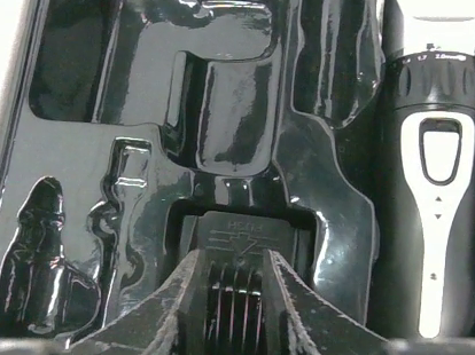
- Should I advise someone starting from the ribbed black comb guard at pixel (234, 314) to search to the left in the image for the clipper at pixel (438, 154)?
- No.
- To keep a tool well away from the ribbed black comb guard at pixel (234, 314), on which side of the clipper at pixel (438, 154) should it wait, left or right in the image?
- Right.
